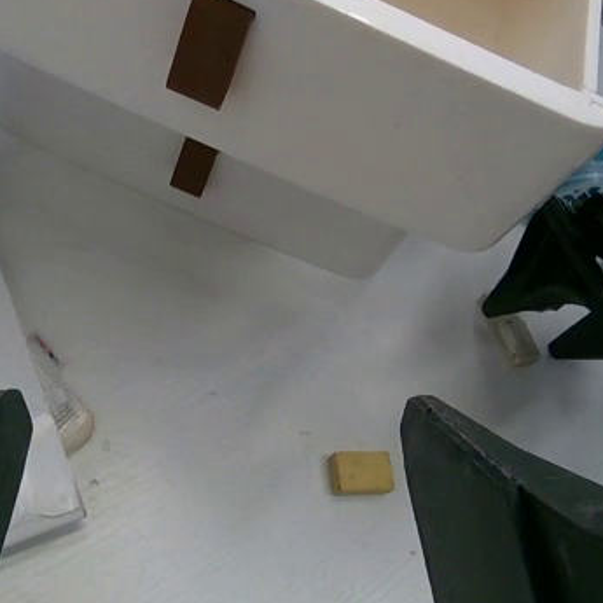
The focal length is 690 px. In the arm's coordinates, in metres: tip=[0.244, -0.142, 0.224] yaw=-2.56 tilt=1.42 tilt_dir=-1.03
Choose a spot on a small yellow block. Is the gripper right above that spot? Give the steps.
Small yellow block: pixel (360, 472)
Where the gripper would land: (103, 582)
Gap right in the picture ≈ 0.132 m
Gap up in the picture ≈ 0.063 m
Picture right, in the arm's axes = (cos(yaw), sin(yaw)) = (cos(-2.56), sin(-2.56)) = (-0.836, -0.549)
Picture up, in the arm's axes = (-sin(yaw), cos(yaw)) = (0.549, -0.836)
Move = gap right × picture right + gap up × picture up = 0.132 × (-0.836, -0.549) + 0.063 × (0.549, -0.836) = (-0.076, -0.125) m
Goal = tip + move = (0.244, -0.142) + (-0.076, -0.125) = (0.168, -0.267) m
Length of the move = √((-0.076)² + (-0.125)²) = 0.146 m
Lined up (within 0.02 m)? 0.146 ≥ 0.02, so no
